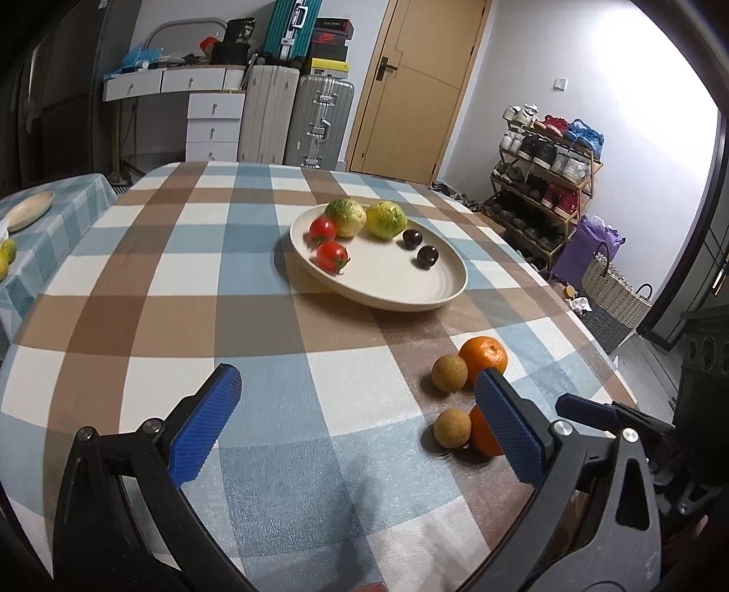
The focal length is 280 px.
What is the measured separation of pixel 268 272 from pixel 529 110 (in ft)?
6.310

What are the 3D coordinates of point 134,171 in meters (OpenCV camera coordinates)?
(-1.591, -0.808, 1.398)

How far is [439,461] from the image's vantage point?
5.83 inches

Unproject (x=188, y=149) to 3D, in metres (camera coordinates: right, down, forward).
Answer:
(-1.043, -0.840, 1.350)

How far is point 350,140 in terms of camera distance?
84.14 inches

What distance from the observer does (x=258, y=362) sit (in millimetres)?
178

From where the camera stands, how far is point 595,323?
82.4cm

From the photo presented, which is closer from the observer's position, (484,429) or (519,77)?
(484,429)

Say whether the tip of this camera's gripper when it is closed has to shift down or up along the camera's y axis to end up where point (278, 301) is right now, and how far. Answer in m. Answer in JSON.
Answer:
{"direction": "up", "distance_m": 0.021}

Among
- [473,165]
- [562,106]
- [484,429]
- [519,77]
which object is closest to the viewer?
[484,429]

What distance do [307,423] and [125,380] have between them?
0.127 metres

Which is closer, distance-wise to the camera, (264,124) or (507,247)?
(507,247)

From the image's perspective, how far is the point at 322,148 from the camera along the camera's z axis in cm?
162.2

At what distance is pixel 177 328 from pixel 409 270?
0.795 feet

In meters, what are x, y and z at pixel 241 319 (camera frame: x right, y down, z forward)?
(-0.090, 0.027, 0.203)

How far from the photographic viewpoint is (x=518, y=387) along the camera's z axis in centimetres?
21.1

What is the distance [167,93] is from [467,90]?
2463 mm

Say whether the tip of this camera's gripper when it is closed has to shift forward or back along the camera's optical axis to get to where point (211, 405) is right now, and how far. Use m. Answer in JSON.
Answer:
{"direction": "back", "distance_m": 0.049}

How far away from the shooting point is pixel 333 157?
169.5 cm

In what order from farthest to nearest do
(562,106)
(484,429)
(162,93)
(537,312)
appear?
(562,106), (162,93), (537,312), (484,429)

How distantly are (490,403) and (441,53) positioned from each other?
273.2cm

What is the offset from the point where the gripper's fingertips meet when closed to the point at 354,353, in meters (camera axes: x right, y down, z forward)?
(-0.002, 0.017, 0.076)

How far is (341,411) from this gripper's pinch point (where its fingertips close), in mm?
58

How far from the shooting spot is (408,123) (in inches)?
84.71

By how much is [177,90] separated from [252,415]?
180.5 centimetres

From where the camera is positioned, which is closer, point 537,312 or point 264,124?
point 537,312

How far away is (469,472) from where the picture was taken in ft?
0.470
